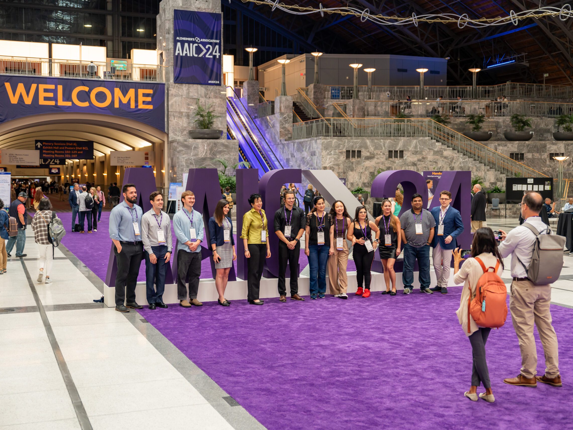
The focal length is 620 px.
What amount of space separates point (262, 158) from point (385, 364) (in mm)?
26693

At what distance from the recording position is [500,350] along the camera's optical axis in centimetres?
661

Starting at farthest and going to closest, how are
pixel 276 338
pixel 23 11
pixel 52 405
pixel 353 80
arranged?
1. pixel 23 11
2. pixel 353 80
3. pixel 276 338
4. pixel 52 405

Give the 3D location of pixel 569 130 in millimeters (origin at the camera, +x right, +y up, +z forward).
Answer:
(14235, 4261, 31148)

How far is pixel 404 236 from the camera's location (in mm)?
9917

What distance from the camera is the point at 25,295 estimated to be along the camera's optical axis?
374 inches

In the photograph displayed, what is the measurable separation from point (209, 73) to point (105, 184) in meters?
17.9

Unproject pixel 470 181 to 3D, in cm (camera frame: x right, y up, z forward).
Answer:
(317, 58, 1064)

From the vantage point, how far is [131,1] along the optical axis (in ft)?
171

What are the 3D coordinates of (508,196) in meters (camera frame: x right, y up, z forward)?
(8.50, 0.72, 23.62)

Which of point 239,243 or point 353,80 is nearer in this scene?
point 239,243

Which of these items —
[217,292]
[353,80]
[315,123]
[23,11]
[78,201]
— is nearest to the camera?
[217,292]

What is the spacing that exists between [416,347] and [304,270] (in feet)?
18.8

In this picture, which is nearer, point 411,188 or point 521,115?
point 411,188

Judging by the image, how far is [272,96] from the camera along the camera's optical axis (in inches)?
1665

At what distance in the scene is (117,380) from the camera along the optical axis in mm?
5552

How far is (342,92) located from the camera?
117 ft

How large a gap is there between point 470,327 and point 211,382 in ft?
7.54

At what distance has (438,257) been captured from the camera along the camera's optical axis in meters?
10.1

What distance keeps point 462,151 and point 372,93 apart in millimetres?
9739

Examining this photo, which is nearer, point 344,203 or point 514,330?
point 514,330

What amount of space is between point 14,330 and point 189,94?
23.2m

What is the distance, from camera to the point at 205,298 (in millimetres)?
9287
